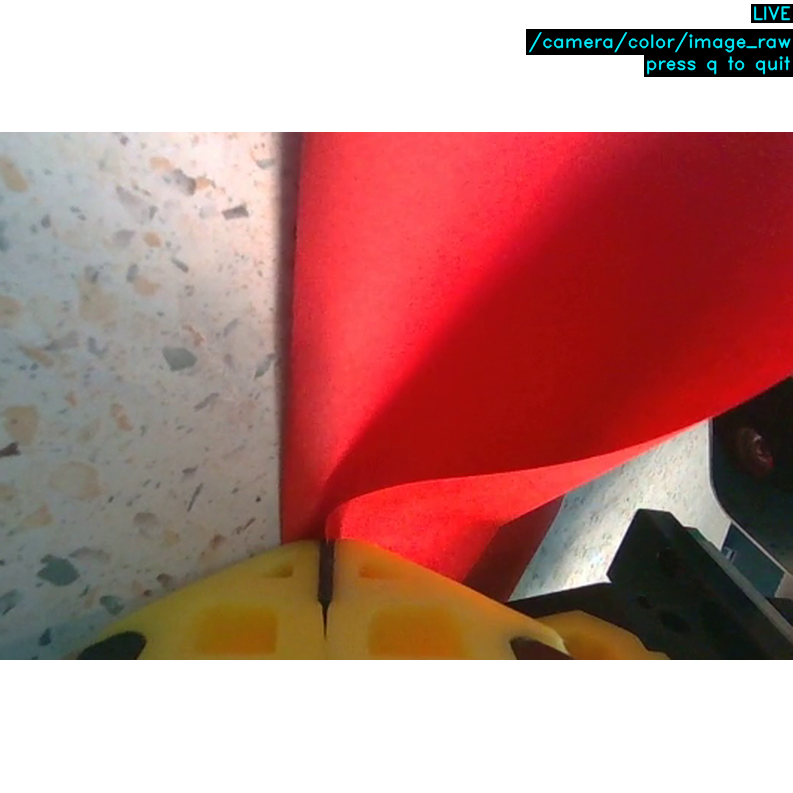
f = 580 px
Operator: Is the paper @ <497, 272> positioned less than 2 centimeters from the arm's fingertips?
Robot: no
